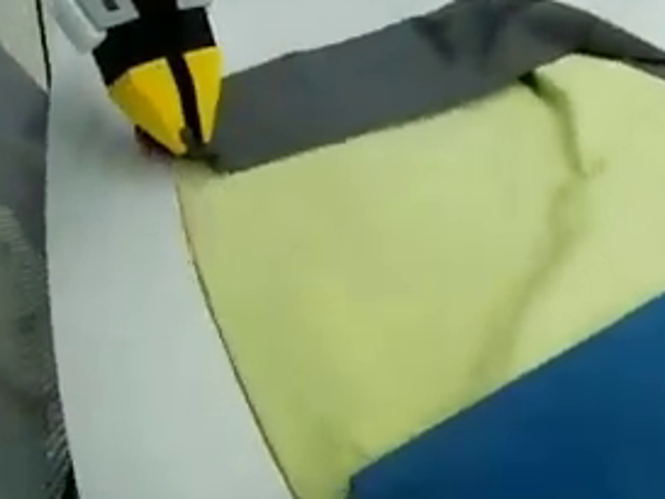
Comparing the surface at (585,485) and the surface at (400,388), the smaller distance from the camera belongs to the surface at (585,485).
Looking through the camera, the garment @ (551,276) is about 19 centimetres away.
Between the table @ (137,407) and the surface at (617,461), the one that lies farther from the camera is the table @ (137,407).
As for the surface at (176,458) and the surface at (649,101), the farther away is the surface at (649,101).
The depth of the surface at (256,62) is 33 centimetres.
